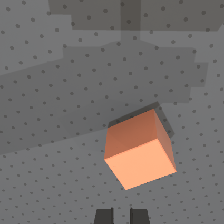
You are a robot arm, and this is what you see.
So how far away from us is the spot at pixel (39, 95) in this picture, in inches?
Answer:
about 11 in
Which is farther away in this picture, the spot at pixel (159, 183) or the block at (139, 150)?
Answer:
the spot at pixel (159, 183)
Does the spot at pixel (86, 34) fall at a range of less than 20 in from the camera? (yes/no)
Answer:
yes
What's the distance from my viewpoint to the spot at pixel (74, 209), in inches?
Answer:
about 15 in
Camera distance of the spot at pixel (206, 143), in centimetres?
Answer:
about 31 cm
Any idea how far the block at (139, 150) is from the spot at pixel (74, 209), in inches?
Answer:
about 6 in
